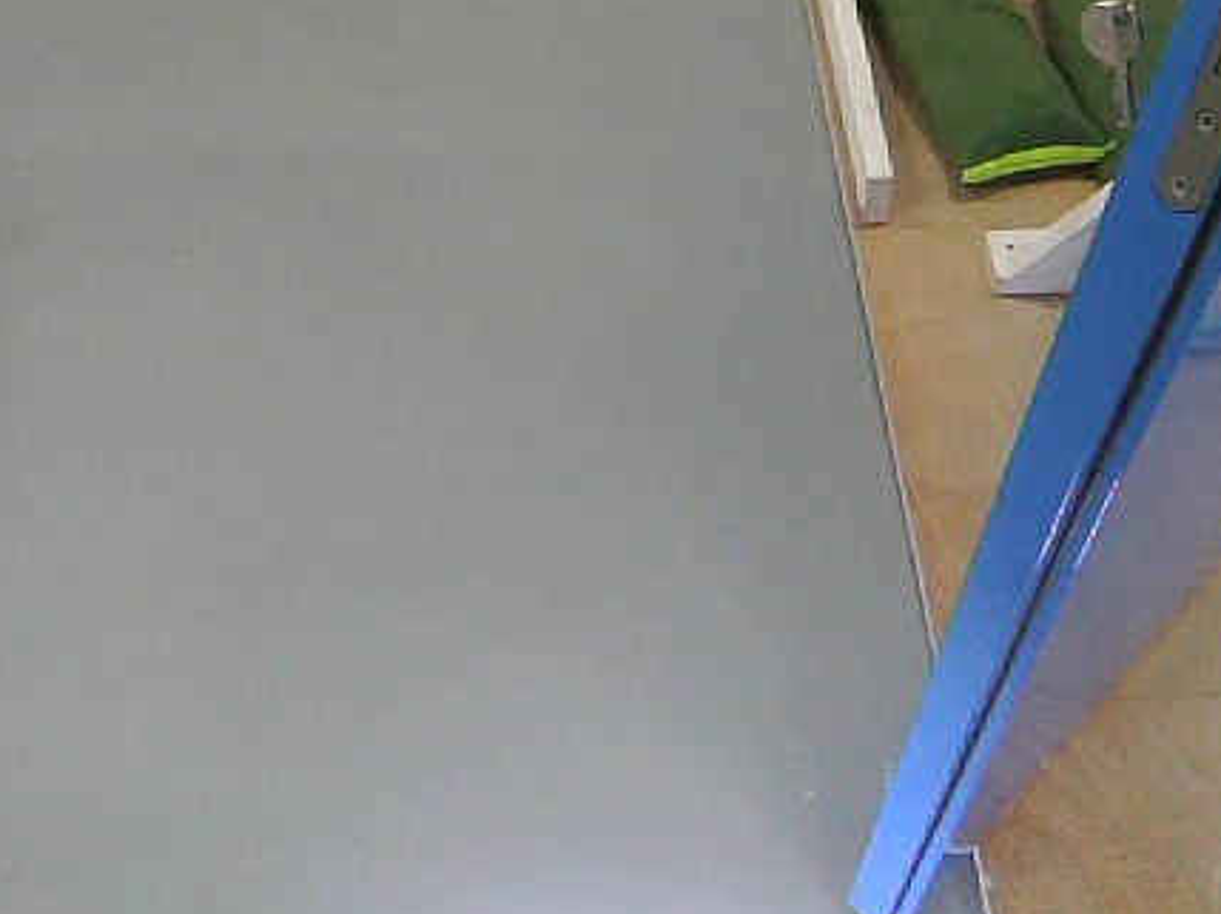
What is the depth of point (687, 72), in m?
1.993
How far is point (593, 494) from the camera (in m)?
1.533
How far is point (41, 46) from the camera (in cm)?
209.2
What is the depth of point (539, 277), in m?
1.742
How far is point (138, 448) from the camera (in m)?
1.568
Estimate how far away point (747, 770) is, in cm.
132.8
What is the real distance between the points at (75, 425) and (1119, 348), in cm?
131.4
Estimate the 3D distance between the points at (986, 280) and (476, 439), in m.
0.633
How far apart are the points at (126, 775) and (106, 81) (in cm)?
103.6
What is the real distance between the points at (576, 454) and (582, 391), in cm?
8.9
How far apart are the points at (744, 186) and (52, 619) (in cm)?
97.2
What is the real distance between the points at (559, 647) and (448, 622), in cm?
11.7
